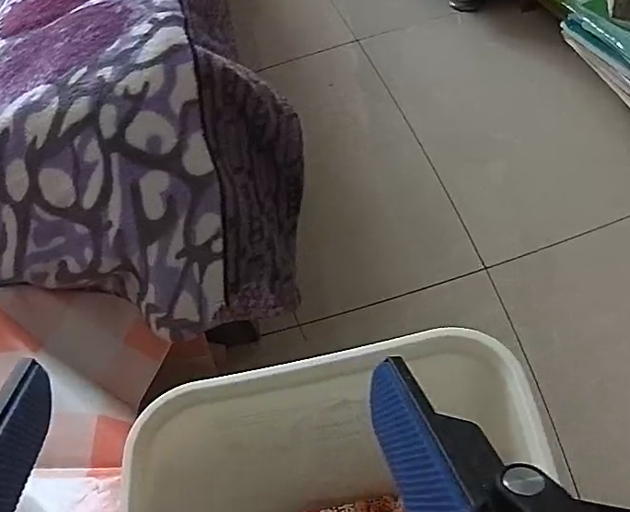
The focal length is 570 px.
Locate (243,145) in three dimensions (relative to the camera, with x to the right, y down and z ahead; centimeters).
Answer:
(-5.8, -9.2, 46.1)

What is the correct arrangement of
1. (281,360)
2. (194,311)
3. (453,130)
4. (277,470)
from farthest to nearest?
(453,130) → (281,360) → (194,311) → (277,470)

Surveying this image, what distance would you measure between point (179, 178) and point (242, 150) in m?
0.067

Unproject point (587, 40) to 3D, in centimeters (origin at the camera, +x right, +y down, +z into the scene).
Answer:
(39.5, -29.0, 69.3)

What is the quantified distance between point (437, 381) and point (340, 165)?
53.0 centimetres

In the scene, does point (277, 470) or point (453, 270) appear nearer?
point (277, 470)

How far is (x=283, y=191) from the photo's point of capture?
489 millimetres

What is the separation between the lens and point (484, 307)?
2.008 feet

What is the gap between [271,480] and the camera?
396 mm

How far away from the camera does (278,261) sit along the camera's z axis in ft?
1.604

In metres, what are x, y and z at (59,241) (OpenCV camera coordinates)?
(-0.207, -0.011, 0.430)

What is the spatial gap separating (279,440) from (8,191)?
29.0 cm

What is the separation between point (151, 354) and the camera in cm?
48.7

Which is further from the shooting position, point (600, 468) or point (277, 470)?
point (600, 468)

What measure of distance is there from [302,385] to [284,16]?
105.1 cm

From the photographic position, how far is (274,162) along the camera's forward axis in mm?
471

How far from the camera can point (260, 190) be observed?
476 millimetres

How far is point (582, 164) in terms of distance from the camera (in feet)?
2.318

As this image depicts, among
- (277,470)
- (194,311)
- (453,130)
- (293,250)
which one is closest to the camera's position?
(277,470)

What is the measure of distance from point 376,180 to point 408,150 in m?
0.072

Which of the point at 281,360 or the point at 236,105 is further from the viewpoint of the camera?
the point at 281,360

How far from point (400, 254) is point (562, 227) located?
20.7 cm

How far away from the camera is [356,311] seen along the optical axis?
2.121ft
